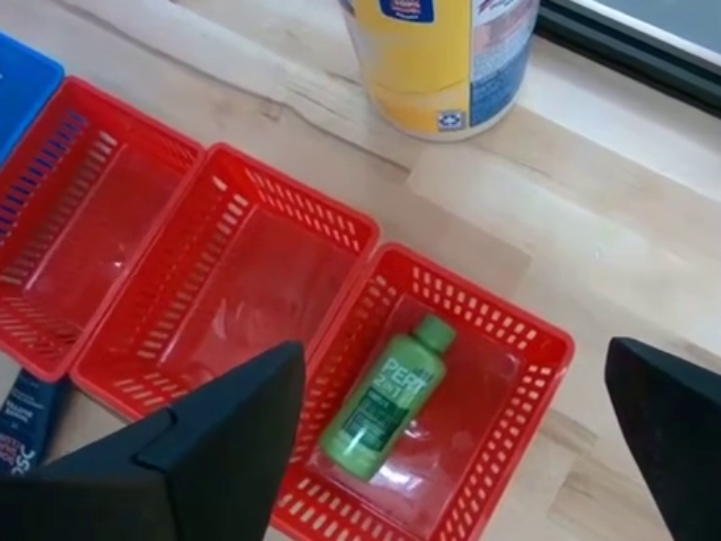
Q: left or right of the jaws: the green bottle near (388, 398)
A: left
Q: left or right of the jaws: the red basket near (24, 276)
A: left
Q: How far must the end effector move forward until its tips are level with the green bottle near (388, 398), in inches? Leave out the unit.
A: 5.8
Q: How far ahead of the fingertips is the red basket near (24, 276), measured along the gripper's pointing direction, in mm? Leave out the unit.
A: 218
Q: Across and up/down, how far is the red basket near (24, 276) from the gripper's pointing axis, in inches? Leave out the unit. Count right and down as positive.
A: -10.7, 2.3
